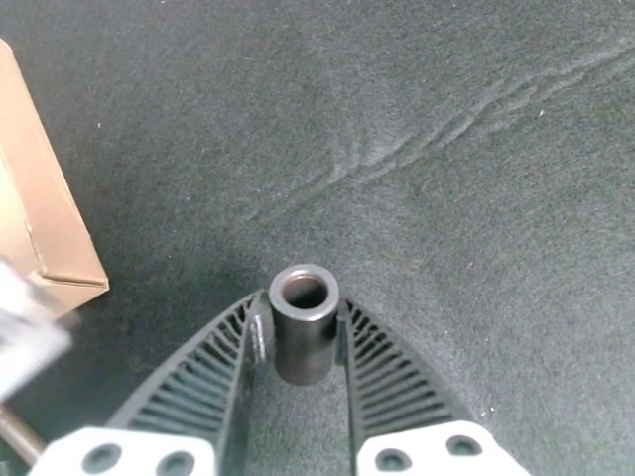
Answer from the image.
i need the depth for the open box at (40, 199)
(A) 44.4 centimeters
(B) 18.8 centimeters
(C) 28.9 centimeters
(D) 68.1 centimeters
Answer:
B
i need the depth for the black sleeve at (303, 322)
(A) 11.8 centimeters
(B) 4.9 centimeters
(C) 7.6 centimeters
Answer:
A
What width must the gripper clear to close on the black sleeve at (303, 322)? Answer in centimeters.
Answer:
1.7 centimeters
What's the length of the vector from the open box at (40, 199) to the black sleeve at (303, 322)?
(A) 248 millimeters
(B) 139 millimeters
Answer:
B
